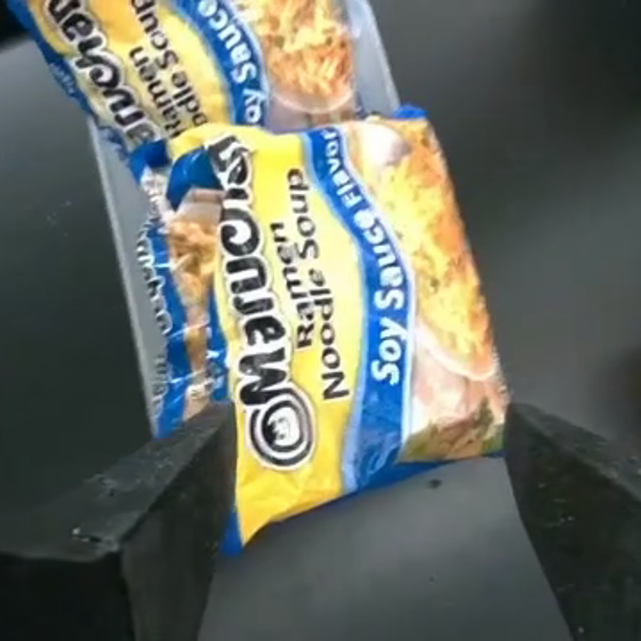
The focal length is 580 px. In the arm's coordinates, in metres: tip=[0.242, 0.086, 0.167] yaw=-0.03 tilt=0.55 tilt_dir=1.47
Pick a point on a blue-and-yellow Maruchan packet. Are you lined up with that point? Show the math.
Blue-and-yellow Maruchan packet: at (353, 353)
Spot straight below the gripper: (349, 431)
Offset right in the image ≈ 0.002 m
Offset up in the image ≈ 0.023 m
Image right, in the arm's axes = (cos(yaw), sin(yaw)) = (cos(-0.03), sin(-0.03)) = (1.000, -0.030)
Image up, in the arm's axes = (-sin(yaw), cos(yaw)) = (0.030, 1.000)
Move = offset right × image right + offset up × image up = 0.002 × (1.000, -0.030) + 0.023 × (0.030, 1.000) = (0.003, 0.023) m
New position = tip + move = (0.242, 0.086) + (0.003, 0.023) = (0.245, 0.109) m
Length of the move = √(0.003² + 0.023²) = 0.023 m
Lined up (within 0.02 m)? 0.023 ≥ 0.02, so no
